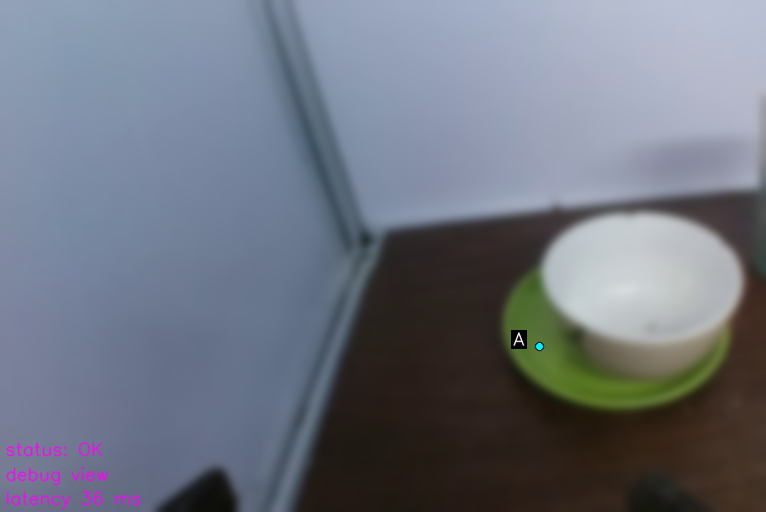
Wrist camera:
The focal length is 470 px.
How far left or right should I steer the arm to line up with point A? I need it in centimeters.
6.8 centimeters right
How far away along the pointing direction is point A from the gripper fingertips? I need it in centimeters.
approximately 17.8 centimeters
